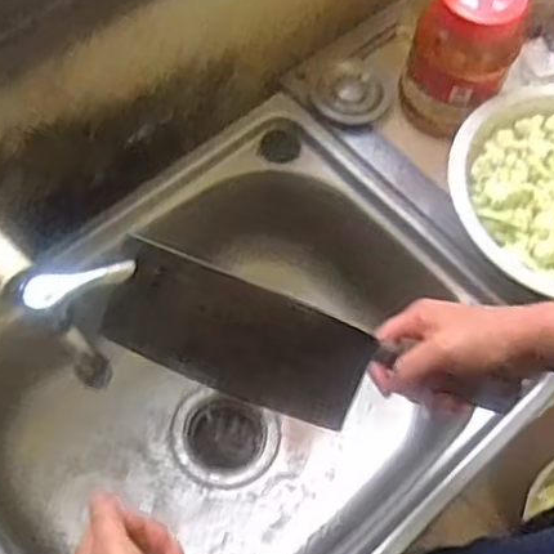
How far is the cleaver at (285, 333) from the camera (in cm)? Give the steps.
Edges: (130, 255), (514, 405)
Real size: about 30.1 cm
Size in pixels = sqrt((514 - 130)^2 + (405 - 255)^2) = 412 px
Focal length: about 820 px
Depth = focal length * real size / size in pixels = 820 * 30.1 / 412 = 59.9 cm
